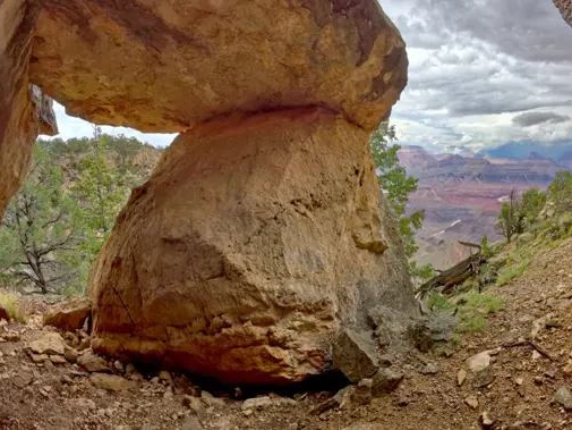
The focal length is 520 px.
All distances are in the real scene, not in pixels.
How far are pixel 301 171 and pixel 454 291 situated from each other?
4.53 metres

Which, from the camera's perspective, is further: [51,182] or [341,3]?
[51,182]

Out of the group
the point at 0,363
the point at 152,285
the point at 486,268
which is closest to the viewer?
the point at 0,363

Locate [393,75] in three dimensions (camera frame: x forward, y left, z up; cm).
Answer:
(554, -117, 151)

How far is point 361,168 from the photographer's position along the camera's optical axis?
5.99 metres

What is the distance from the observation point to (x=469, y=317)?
5.06 meters

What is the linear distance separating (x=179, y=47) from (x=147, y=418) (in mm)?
3302

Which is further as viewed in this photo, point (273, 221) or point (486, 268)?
point (486, 268)

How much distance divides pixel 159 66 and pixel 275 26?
1.23 metres

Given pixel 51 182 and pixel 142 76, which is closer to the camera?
pixel 142 76

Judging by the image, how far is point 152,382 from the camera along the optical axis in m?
4.96

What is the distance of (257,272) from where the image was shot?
4760 mm

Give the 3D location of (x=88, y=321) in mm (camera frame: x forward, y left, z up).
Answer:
(6131, 2282, -1237)

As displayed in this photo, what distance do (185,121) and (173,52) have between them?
1207 mm

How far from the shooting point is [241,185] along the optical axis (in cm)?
522

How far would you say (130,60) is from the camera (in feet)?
16.4

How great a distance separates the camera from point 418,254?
1295 cm

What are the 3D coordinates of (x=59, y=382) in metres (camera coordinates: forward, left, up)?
(4.60, 1.96, -1.46)

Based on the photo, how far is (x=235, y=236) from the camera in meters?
4.92

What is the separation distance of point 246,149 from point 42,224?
27.4 ft

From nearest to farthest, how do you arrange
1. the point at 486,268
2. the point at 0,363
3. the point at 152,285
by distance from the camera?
the point at 0,363 < the point at 152,285 < the point at 486,268

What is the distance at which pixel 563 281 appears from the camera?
5118 mm

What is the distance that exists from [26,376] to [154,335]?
1136mm
